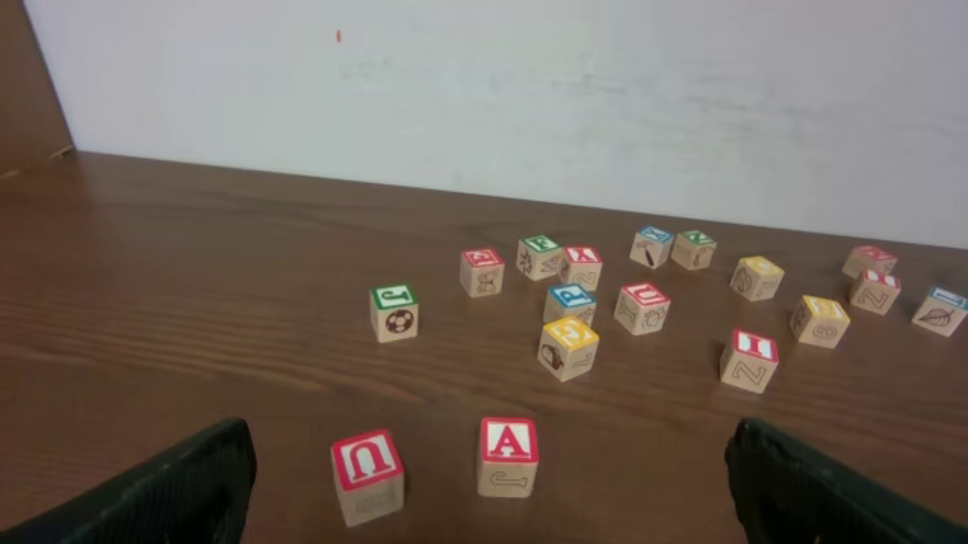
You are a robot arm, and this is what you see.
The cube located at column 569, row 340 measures 4.7 cm across.
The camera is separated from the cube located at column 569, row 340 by 34.3 cm.
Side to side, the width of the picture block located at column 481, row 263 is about 3.7 cm.
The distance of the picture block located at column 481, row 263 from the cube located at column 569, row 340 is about 11.2 cm.
